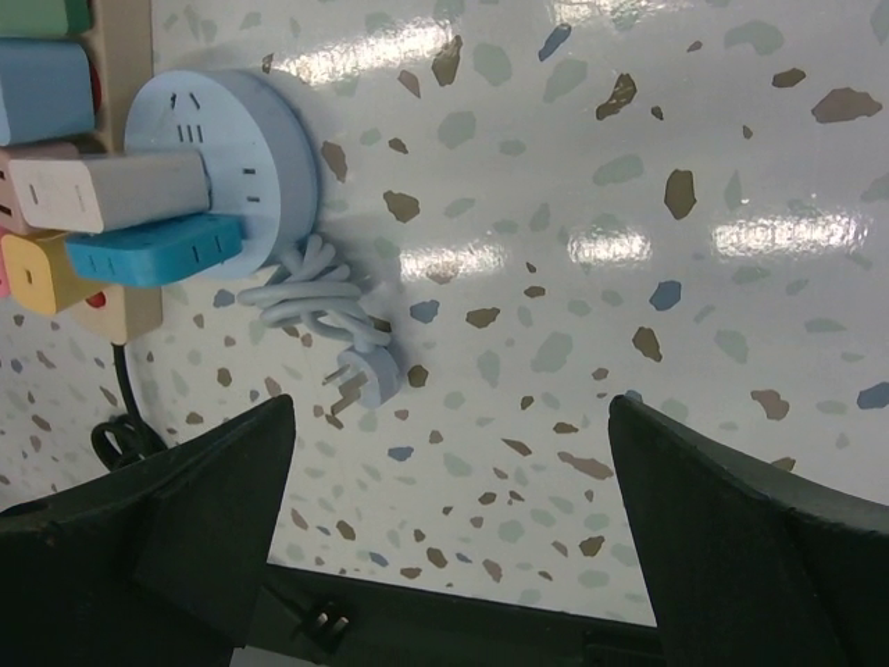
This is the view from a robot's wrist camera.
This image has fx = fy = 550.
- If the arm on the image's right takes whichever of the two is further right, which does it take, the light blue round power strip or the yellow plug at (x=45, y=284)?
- The light blue round power strip.
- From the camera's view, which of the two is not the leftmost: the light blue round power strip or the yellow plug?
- The light blue round power strip.
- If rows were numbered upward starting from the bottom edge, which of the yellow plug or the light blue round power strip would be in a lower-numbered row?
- The yellow plug.
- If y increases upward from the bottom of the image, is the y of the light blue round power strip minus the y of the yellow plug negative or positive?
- Positive.
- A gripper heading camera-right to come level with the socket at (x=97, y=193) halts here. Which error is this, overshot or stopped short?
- Overshot.
